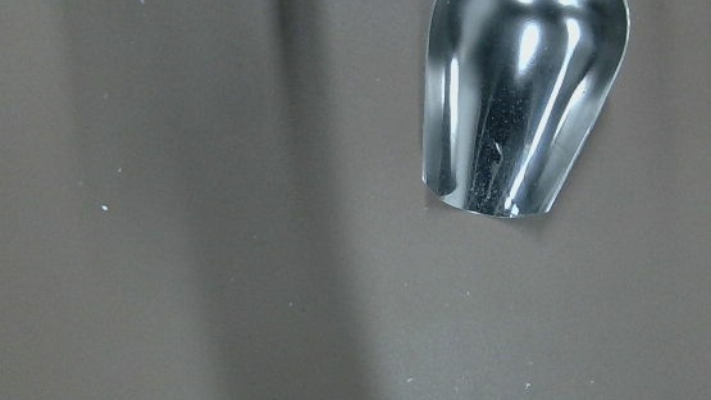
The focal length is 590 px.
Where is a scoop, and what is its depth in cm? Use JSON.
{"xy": [531, 23], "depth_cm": 30.1}
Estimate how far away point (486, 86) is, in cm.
30.9
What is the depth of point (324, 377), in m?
0.343
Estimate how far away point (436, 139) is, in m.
0.320
